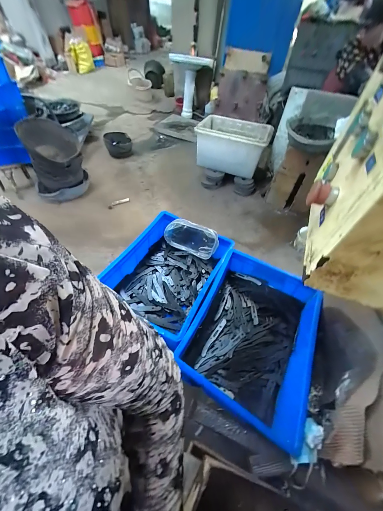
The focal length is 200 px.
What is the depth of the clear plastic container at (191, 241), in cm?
74.5
